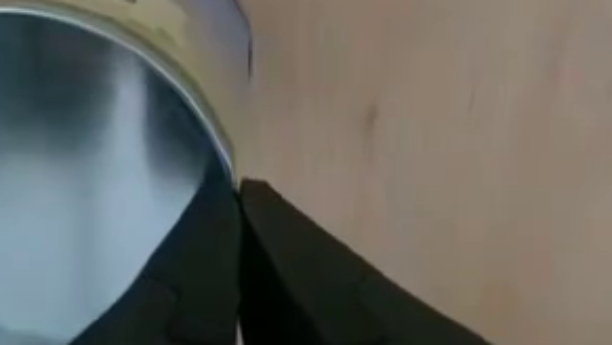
Query: Let me know the depth of the can near [34, 154]. Report lengths in centimetres.
Result: 10.7
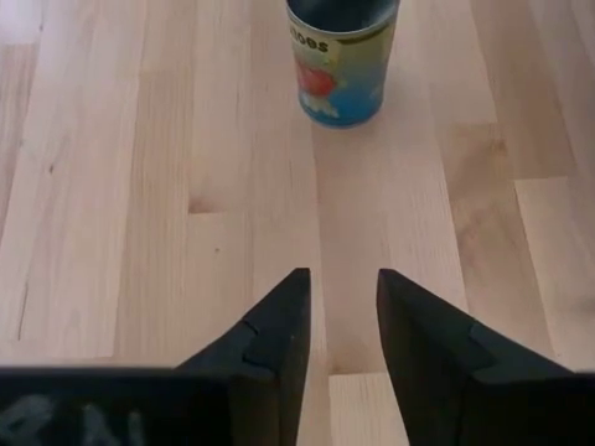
Query: Let me know the depth of the can near [340, 62]. Report lengths in centimetres.
Result: 23.8
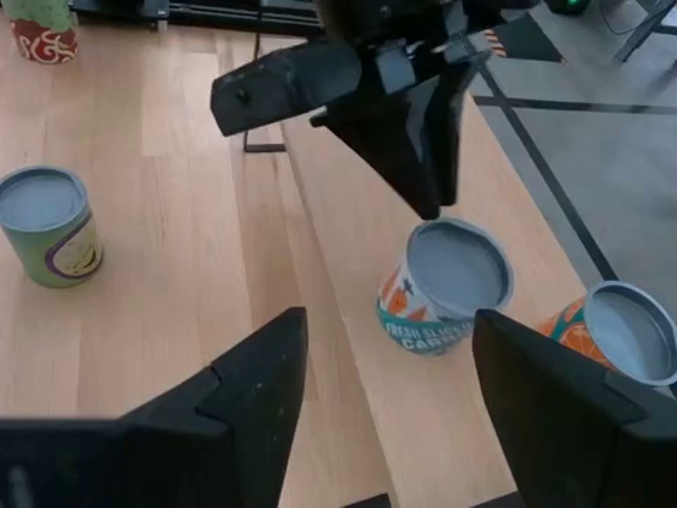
Query: Let me know the depth of the carrot-labelled can near [439, 305]. Report lengths in centimetres.
Result: 23.7
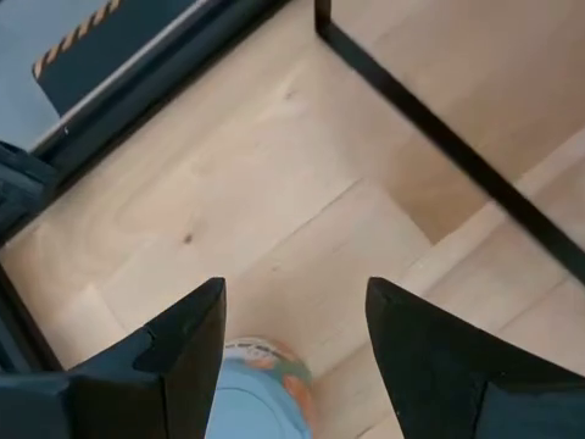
Query: Let me know the depth of the can near [257, 389]. Report lengths in centimetres.
Result: 12.8
